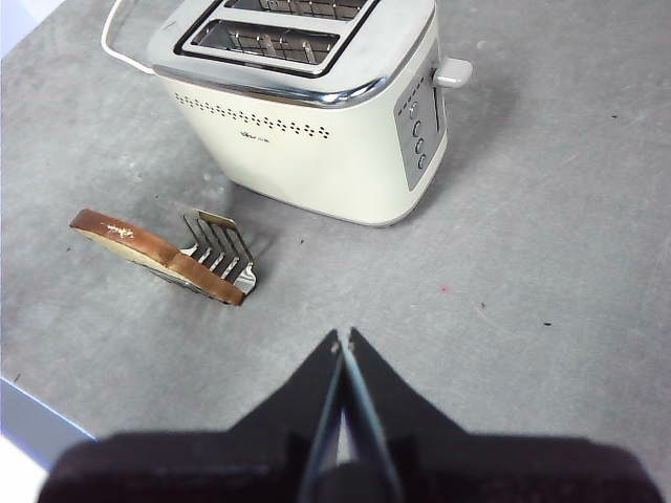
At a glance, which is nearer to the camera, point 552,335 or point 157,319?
point 552,335

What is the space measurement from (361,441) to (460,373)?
31.6cm

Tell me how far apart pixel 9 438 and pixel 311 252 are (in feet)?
1.151

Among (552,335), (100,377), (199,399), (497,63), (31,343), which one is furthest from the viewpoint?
(497,63)

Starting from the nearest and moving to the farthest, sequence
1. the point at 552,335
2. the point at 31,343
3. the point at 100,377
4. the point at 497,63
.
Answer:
the point at 552,335
the point at 100,377
the point at 31,343
the point at 497,63

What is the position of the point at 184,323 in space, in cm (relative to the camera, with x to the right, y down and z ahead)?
(-16.4, 7.5, 48.5)

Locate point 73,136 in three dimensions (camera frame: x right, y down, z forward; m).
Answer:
(-0.398, -0.167, 0.702)

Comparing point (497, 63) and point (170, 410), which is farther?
point (497, 63)

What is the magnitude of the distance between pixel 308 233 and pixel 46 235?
35.3cm

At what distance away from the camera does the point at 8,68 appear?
862mm

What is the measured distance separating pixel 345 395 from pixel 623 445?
0.319 m

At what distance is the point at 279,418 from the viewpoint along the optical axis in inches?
3.26

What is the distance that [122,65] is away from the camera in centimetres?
77.2

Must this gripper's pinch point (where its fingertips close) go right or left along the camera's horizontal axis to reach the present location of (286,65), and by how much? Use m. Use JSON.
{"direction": "left", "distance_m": 0.044}

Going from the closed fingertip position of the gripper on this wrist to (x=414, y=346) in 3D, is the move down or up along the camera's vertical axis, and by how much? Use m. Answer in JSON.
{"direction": "down", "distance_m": 0.055}

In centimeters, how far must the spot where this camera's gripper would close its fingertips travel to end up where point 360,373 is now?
2.2

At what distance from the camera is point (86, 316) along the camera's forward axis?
20.48 inches

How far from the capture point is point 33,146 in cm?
71.4

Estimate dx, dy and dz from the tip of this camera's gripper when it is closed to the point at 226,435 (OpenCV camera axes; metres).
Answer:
(-0.015, -0.007, -0.065)

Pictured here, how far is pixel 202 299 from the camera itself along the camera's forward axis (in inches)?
19.50

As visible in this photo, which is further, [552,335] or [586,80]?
[586,80]

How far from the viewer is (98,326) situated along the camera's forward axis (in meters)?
0.509

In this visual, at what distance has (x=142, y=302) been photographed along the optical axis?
51.3 centimetres

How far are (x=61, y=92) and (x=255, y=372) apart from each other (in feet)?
2.056

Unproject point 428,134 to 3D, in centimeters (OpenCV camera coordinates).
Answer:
(7.6, -10.4, 42.8)

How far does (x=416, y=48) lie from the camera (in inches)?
13.98

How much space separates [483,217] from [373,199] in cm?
11.5
